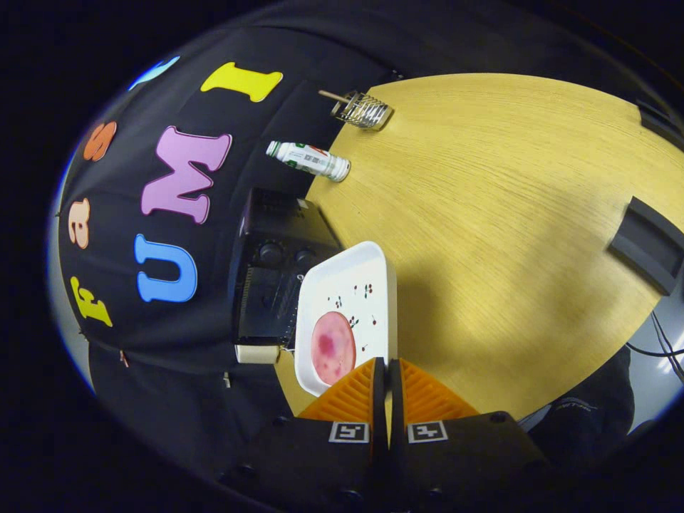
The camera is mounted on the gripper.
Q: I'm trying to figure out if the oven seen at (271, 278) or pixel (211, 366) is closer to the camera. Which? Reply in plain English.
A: The nearer one is the oven seen at (271, 278).
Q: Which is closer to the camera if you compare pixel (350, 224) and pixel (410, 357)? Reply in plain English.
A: I'd say pixel (410, 357).
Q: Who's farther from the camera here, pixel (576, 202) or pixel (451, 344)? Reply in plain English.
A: Pixel (451, 344) is farther.
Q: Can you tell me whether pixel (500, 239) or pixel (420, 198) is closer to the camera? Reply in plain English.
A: Pixel (500, 239) is nearer the lens.
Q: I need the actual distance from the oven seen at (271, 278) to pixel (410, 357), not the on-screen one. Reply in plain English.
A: About 286 millimetres apart.
